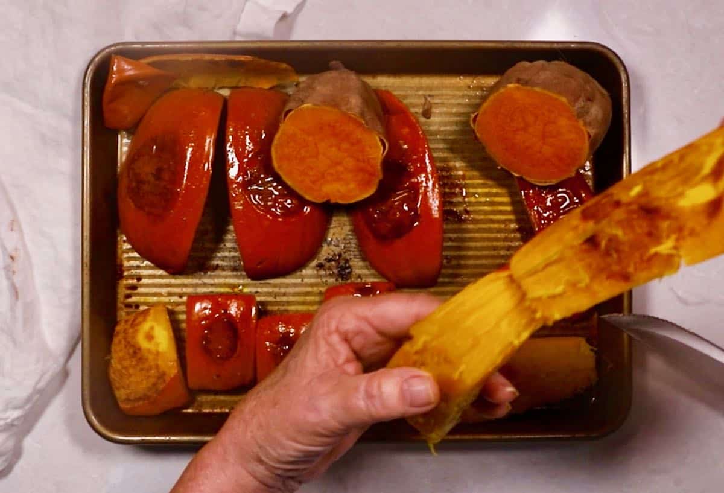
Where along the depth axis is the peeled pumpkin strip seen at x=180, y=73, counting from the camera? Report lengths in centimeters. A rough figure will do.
roughly 62 cm
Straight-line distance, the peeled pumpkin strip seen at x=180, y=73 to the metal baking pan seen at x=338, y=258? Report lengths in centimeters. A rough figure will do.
roughly 15 cm
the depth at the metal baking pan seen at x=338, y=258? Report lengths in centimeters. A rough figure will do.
roughly 64 cm
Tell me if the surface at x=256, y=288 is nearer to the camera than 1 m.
yes
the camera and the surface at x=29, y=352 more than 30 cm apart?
yes
